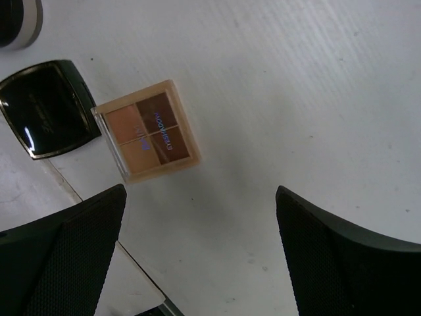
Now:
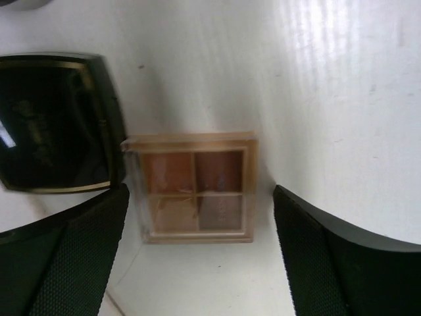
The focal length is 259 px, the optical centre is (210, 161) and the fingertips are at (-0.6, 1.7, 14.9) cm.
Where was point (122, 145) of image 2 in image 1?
[91, 110]
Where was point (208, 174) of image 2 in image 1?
[149, 116]
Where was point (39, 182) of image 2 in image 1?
[48, 146]
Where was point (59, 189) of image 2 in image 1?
[61, 149]
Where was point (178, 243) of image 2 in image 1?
[149, 178]
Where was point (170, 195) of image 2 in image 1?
[132, 140]
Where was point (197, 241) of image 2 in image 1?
[162, 173]
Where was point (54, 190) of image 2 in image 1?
[58, 151]
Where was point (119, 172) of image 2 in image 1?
[94, 130]
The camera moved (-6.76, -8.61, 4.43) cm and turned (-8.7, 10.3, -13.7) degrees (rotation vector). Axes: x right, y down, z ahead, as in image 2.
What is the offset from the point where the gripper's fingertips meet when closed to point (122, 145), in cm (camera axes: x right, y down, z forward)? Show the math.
Match in image 1: (91, 110)
Lens distortion: small
Corrected for the turn = (91, 110) rotated by (8.7, -10.3, 13.7) degrees = (44, 22)
Parallax in y = 22 - 145 = -123 px
Pixels from centre = 22 - 161 = -139 px
Depth = (focal length × move down - pixels from centre × move ahead) / parallax = (259 × (-8.61) - (-139) × 4.43) / (-123) = (-2229.99 - (-615.77)) / (-123) = -1614.22 / (-123) = 13.1 cm
Right of the camera = (x - centre x) × depth / focal length = (122 - 210) × 13.1 / 259 = -4.5 cm
Down from the camera = (y - centre y) × depth / focal length = (145 - 161) × 13.1 / 259 = -0.8 cm
Offset = (right, down, depth) - fingertips = (-4.5, -0.8, 13.1) - (-0.6, 1.7, 14.9) = (-3.9, -2.5, -1.8) cm
If I closed now, would that point be between the fingertips? no
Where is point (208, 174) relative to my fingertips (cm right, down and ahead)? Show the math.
Match in image 1: (149, 116)
Lens distortion: small
Corrected for the turn = (149, 116) rotated by (8.7, -10.3, 13.7) degrees = (113, 50)
Parallax in y = 50 - 174 = -124 px
Pixels from centre = 50 - 161 = -111 px
Depth = (focal length × move down - pixels from centre × move ahead) / parallax = (259 × (-8.61) - (-111) × 4.43) / (-124) = (-2229.99 - (-491.73)) / (-124) = -1738.26 / (-124) = 14.0 cm
Right of the camera = (x - centre x) × depth / focal length = (208 - 210) × 14.0 / 259 = -0.1 cm
Down from the camera = (y - centre y) × depth / focal length = (174 - 161) × 14.0 / 259 = 0.7 cm
Offset = (right, down, depth) - fingertips = (-0.1, 0.7, 14.0) - (-0.6, 1.7, 14.9) = (0.5, -1.0, -0.9) cm
If I closed now, would that point be between the fingertips? maybe
